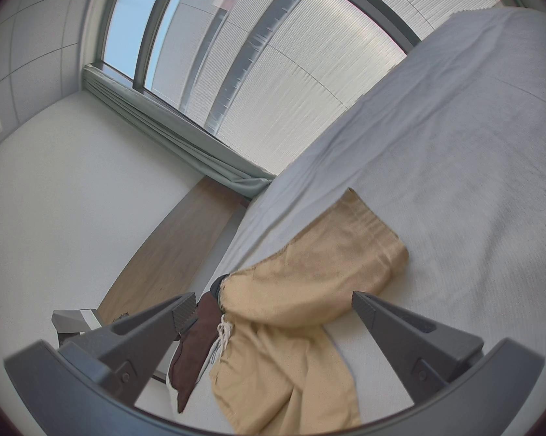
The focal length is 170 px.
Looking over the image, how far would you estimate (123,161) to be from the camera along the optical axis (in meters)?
1.043

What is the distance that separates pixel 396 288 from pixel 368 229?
0.103 metres

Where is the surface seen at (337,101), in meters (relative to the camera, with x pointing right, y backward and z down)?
(0.398, -0.870, -0.711)

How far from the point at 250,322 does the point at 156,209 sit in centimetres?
113.6

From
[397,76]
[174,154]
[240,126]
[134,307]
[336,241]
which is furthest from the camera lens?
[174,154]

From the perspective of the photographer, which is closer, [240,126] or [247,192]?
[240,126]

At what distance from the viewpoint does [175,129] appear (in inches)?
43.87

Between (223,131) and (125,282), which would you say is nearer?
(125,282)

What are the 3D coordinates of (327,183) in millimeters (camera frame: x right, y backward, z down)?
(156, -462, -98)

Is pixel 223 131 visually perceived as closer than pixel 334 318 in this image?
No

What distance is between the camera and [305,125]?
40.49 inches

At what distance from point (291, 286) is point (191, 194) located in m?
1.204

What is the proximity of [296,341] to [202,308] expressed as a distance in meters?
0.490

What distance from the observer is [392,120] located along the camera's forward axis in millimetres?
337

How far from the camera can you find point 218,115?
3.766 ft

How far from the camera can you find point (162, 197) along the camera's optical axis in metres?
1.133

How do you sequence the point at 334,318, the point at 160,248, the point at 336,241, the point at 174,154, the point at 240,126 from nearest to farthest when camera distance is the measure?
the point at 334,318 < the point at 336,241 < the point at 160,248 < the point at 240,126 < the point at 174,154

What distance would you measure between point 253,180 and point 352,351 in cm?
123.6

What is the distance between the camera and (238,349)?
317 millimetres

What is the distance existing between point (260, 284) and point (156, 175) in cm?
129.6

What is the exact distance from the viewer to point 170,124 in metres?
1.094

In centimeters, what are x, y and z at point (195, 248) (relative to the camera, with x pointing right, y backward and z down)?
(-52.2, -108.1, 21.2)

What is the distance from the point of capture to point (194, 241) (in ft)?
3.611
